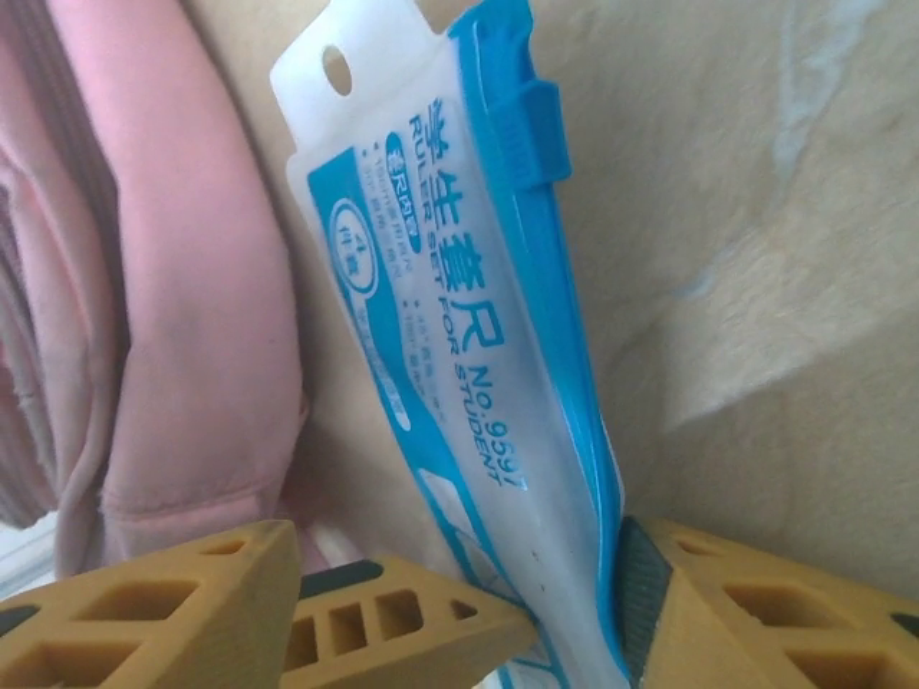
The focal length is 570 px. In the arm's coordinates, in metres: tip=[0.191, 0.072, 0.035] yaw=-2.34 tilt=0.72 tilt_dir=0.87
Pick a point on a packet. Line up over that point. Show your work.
Packet: at (460, 330)
Spot straight below the gripper: (513, 496)
Offset right in the image ≈ -0.011 m
Offset up in the image ≈ 0.031 m
Image right, in the arm's axes = (cos(yaw), sin(yaw)) = (cos(-2.34), sin(-2.34)) = (-0.696, -0.718)
Image up, in the arm's axes = (-sin(yaw), cos(yaw)) = (0.718, -0.696)
Move = offset right × image right + offset up × image up = -0.011 × (-0.696, -0.718) + 0.031 × (0.718, -0.696) = (0.030, -0.014) m
Goal = tip + move = (0.191, 0.072) + (0.030, -0.014) = (0.221, 0.058) m
Length of the move = √(0.030² + (-0.014)²) = 0.033 m
Lined up to begin with (within 0.02 m)? 0.033 ≥ 0.02, so no
